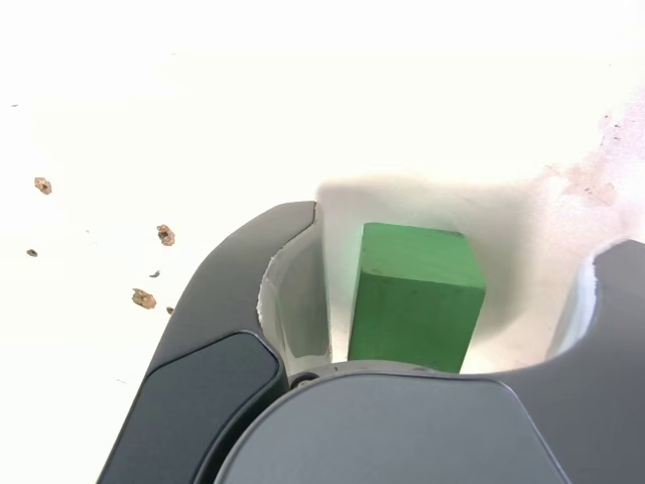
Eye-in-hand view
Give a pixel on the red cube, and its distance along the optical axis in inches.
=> not found
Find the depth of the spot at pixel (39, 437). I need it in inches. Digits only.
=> 10.0
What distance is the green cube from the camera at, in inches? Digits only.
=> 5.0
